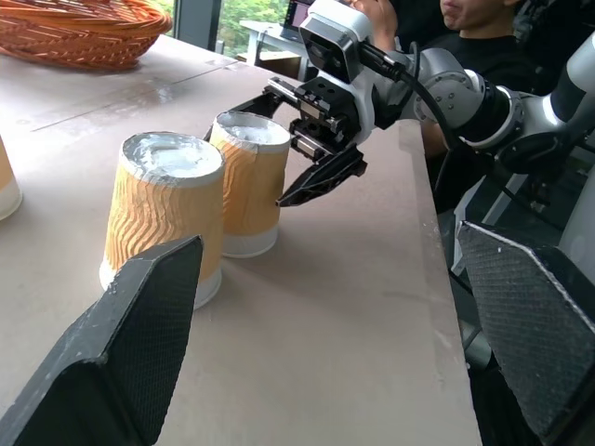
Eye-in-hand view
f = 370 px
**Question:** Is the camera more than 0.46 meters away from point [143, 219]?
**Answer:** No

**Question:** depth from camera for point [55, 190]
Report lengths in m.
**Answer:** 0.271 meters

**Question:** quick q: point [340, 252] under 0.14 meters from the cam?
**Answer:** No

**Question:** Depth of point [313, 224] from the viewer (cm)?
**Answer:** 31.2 centimeters

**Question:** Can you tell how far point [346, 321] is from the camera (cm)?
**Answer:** 23.5 centimeters

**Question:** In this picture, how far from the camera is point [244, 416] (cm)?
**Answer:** 16.9 centimeters

